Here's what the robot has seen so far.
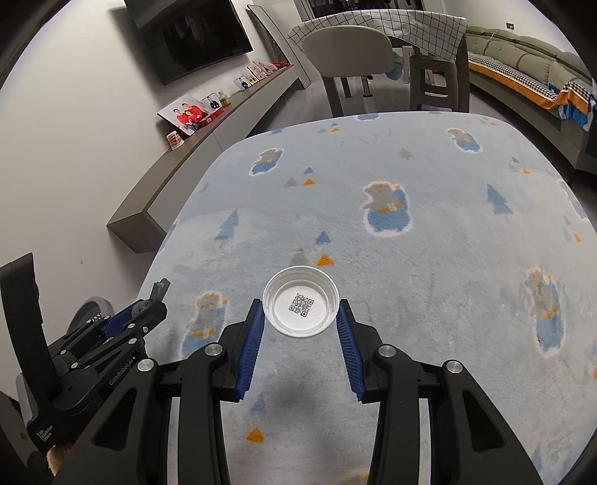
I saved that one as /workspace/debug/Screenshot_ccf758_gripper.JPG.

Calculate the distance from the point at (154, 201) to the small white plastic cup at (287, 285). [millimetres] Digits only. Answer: 720
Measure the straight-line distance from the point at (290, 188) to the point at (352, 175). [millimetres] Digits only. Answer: 86
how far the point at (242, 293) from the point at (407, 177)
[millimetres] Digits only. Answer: 238
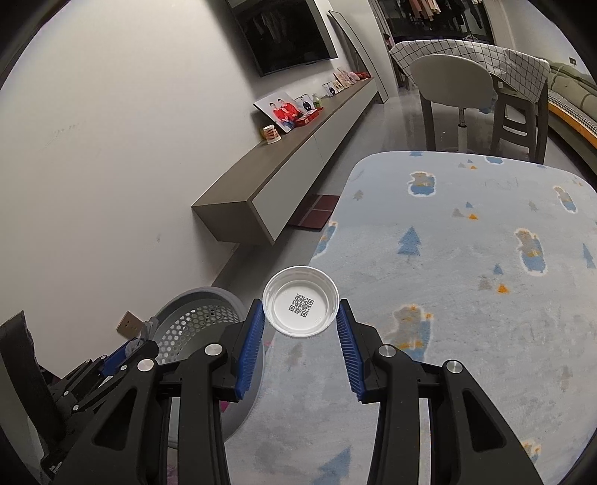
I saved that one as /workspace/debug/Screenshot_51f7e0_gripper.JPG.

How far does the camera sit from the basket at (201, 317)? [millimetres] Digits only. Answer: 391
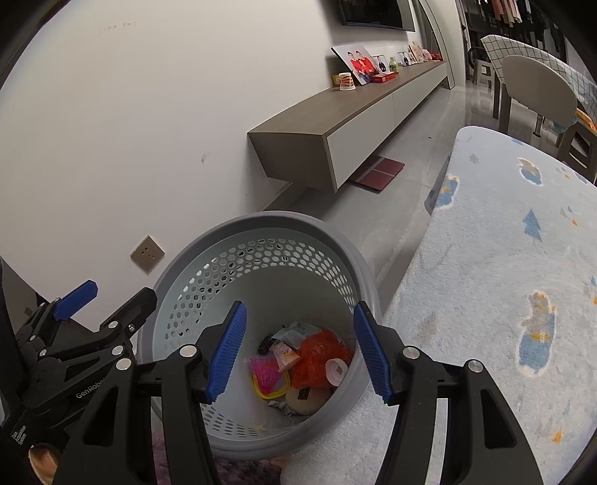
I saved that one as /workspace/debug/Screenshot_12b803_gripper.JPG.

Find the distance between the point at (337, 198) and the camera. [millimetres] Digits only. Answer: 940
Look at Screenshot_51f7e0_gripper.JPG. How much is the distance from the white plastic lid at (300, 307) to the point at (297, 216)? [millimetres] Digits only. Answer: 1057
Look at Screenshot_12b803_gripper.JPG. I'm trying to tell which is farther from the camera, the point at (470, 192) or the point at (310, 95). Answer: point at (310, 95)
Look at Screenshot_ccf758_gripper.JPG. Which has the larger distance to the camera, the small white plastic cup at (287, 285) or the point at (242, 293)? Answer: point at (242, 293)
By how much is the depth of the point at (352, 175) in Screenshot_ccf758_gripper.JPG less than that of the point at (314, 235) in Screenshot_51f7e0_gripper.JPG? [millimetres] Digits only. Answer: 758
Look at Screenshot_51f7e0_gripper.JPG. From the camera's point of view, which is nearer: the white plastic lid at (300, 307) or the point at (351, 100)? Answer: white plastic lid at (300, 307)
